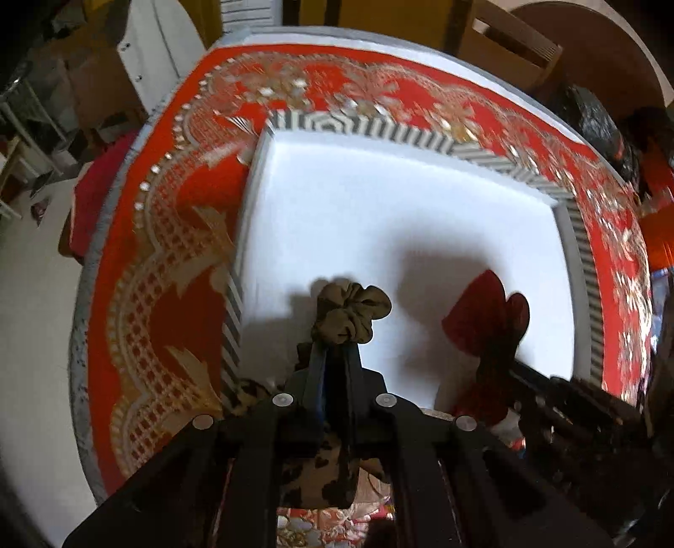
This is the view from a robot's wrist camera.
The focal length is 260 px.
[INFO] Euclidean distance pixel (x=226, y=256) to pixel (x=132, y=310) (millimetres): 85
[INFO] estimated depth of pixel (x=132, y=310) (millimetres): 143
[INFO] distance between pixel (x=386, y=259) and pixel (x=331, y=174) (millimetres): 77
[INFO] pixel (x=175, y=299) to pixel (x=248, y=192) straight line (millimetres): 87
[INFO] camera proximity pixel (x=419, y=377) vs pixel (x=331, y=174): pixel (x=419, y=377)
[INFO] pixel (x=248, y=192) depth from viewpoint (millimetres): 139
